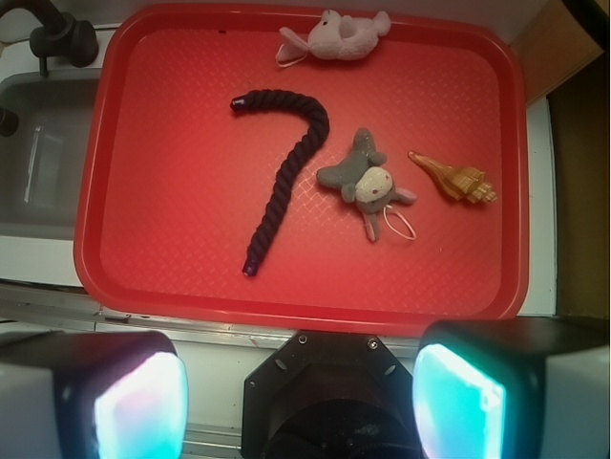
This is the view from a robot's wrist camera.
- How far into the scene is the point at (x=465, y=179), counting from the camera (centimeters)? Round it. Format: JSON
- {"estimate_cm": 27}
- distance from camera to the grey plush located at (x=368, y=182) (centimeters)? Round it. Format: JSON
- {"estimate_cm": 25}
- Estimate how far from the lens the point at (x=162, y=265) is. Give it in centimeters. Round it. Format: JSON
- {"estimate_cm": 29}
